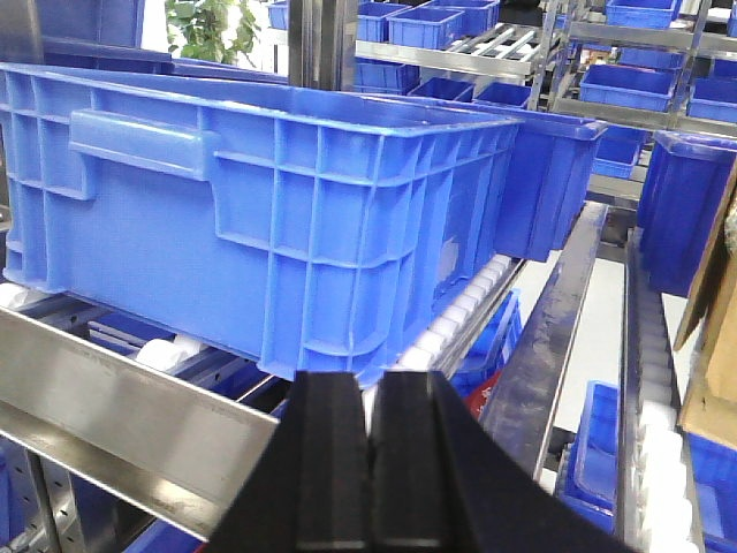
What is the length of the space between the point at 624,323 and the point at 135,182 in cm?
51.2

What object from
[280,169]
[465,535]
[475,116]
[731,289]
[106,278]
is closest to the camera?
[465,535]

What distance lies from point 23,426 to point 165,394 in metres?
0.159

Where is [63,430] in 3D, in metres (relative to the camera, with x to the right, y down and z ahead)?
(-0.213, 0.124, 0.408)

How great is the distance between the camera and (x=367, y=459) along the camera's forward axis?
0.086 metres

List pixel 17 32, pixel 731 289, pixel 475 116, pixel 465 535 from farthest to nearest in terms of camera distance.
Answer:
pixel 475 116 → pixel 17 32 → pixel 731 289 → pixel 465 535

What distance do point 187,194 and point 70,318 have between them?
20.7 centimetres

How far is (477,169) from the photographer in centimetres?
53.6

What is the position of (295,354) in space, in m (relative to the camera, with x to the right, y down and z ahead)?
(-0.046, 0.065, 0.373)

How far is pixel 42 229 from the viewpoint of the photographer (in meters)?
0.446

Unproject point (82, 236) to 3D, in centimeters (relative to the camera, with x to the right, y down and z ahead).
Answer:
(-21.0, -1.3, 42.8)

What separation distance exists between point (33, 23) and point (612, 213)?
0.931m

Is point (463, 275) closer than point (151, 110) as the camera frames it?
No

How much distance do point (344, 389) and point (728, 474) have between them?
4.328 ft

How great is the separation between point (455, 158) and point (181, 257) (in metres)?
0.213

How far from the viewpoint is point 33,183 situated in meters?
0.427

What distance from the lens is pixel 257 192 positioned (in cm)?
35.2

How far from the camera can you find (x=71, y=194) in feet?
1.357

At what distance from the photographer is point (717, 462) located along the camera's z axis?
1134mm

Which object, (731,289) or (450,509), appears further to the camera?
(731,289)

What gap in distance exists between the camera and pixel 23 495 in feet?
2.431

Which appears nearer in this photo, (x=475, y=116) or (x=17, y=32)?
(x=17, y=32)

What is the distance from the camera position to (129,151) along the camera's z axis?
14.30 inches
